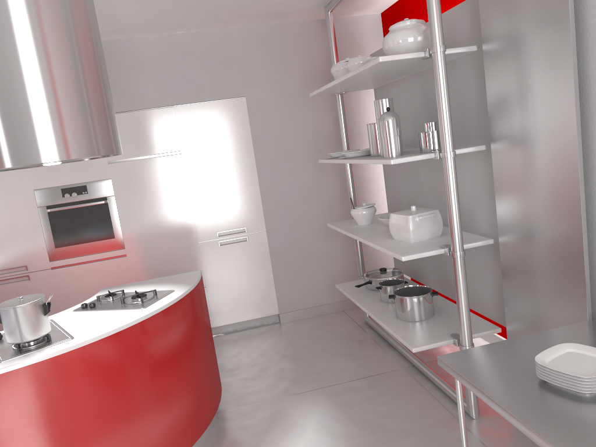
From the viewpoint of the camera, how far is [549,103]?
2.17m

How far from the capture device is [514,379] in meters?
1.77

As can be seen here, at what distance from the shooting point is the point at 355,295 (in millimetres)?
3842

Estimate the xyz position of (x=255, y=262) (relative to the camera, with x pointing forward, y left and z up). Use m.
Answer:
(4.58, 0.38, -0.34)

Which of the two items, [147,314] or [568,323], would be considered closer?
[568,323]

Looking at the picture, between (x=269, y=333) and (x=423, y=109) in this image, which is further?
(x=269, y=333)

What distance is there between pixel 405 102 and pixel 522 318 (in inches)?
69.2

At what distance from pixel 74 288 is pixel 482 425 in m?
3.27

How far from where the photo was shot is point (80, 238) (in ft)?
13.9

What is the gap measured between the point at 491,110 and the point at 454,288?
4.34ft

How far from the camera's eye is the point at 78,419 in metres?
2.21

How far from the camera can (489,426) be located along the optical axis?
8.81 ft

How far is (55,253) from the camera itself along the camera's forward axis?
4.22 meters

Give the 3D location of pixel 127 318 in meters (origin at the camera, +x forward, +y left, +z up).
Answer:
(2.45, 0.81, -0.45)

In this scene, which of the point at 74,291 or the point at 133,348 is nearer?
the point at 133,348

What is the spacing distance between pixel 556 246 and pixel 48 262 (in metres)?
3.73

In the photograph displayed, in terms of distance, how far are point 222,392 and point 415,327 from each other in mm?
1389

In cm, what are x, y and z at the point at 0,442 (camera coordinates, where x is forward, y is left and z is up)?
(204, 118, -87)

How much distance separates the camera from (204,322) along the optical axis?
3053 millimetres

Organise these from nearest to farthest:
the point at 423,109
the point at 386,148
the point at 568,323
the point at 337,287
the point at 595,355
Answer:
the point at 595,355
the point at 568,323
the point at 386,148
the point at 423,109
the point at 337,287

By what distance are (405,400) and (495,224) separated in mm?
1152

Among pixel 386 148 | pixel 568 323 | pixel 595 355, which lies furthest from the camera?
pixel 386 148

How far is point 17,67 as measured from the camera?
6.80ft
